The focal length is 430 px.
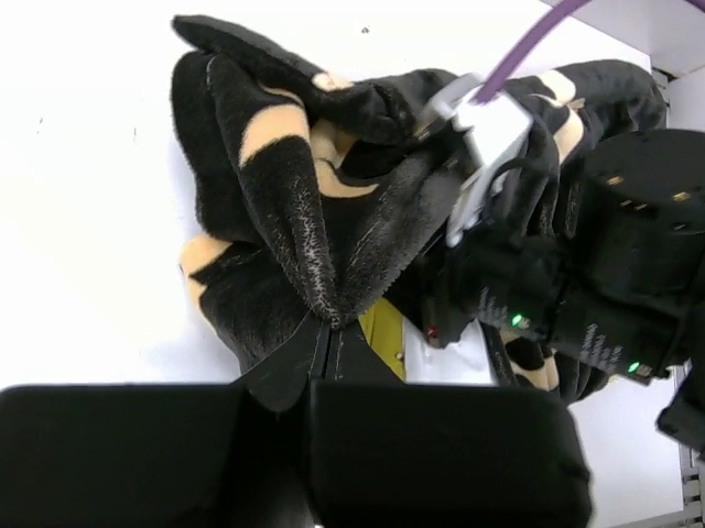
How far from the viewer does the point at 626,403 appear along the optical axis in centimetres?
56.8

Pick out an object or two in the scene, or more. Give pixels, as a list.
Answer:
- pillow [270,176]

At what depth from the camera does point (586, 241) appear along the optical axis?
0.18 metres

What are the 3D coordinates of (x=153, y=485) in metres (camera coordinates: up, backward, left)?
(-0.015, -0.029, 0.014)

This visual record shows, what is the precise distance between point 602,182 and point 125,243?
0.32 m

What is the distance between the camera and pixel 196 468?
0.03 meters

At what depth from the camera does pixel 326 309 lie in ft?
0.42

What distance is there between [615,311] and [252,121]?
191 mm

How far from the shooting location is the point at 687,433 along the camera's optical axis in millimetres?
182

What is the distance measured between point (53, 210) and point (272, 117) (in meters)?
0.22

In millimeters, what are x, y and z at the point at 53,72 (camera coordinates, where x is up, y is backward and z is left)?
(151, -328, 229)

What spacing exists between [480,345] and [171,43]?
355mm

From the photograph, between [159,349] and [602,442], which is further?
[602,442]

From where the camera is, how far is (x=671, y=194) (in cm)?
15.3

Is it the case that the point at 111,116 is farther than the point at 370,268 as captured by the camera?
Yes

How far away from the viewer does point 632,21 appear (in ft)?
2.12

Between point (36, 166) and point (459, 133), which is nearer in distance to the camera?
point (459, 133)

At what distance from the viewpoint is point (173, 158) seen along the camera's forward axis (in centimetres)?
35.9
